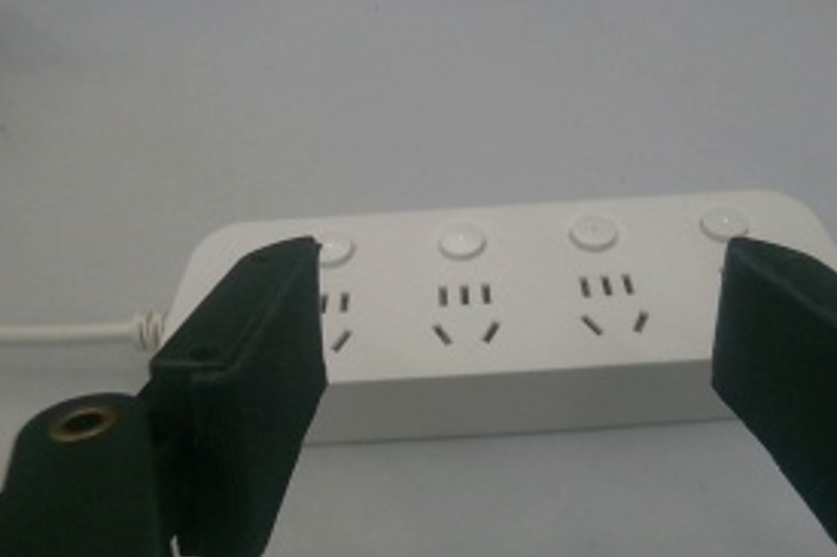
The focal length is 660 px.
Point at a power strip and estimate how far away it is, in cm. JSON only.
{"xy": [521, 318], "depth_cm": 18.7}
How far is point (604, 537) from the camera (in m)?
0.17
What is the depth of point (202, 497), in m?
0.07
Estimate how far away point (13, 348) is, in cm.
22.8
